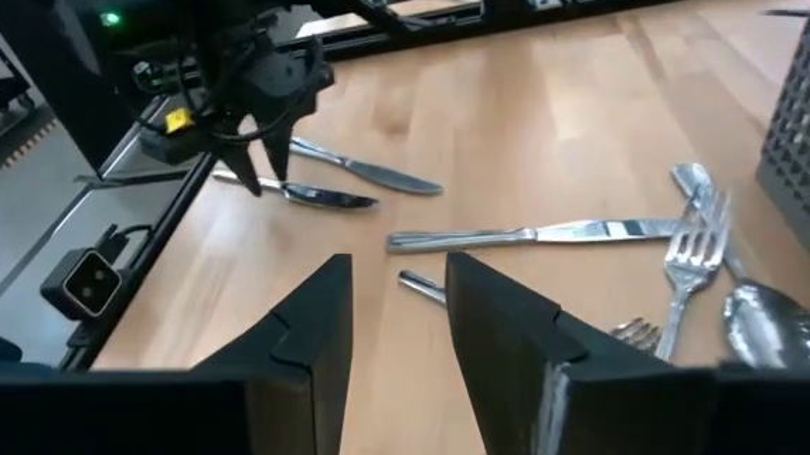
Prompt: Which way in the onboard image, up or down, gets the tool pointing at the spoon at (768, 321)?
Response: down

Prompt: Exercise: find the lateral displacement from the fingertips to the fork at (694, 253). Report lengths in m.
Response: right by 0.205 meters

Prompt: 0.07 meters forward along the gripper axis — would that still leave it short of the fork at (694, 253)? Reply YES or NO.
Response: YES

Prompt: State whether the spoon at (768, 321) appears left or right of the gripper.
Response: right

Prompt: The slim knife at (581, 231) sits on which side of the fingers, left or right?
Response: right

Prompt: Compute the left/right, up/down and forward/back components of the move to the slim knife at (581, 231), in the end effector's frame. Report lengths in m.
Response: right by 0.151 meters, then down by 0.082 meters, then forward by 0.205 meters

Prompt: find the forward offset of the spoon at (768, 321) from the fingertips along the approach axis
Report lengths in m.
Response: about 0.111 meters

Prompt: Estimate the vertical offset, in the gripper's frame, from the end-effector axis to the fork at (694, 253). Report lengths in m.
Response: down by 0.078 meters

